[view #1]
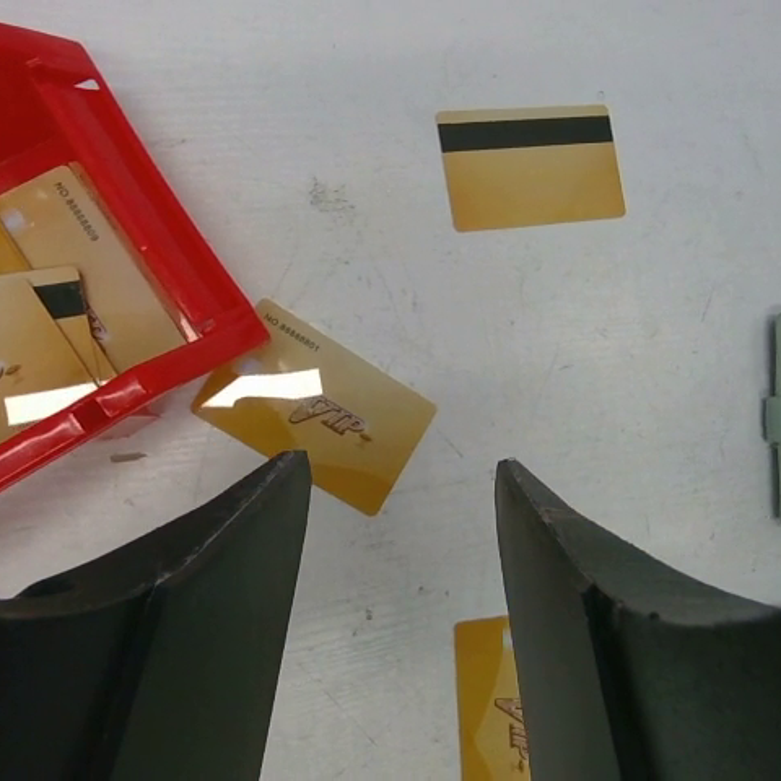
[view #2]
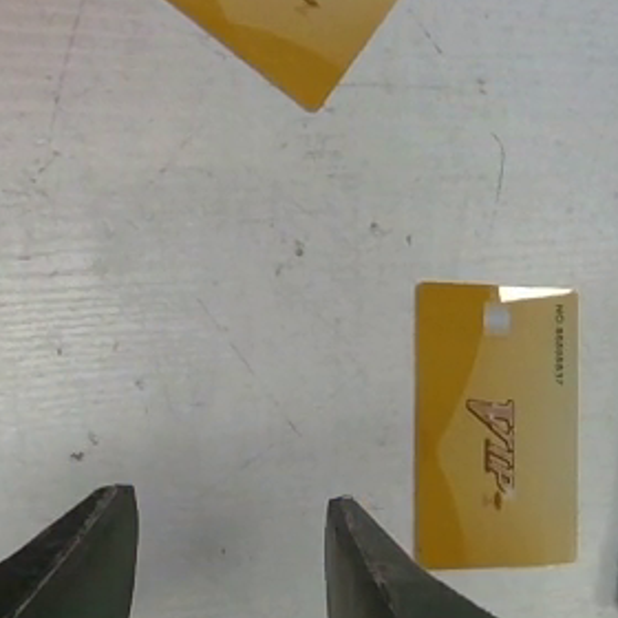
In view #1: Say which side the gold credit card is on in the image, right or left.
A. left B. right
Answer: B. right
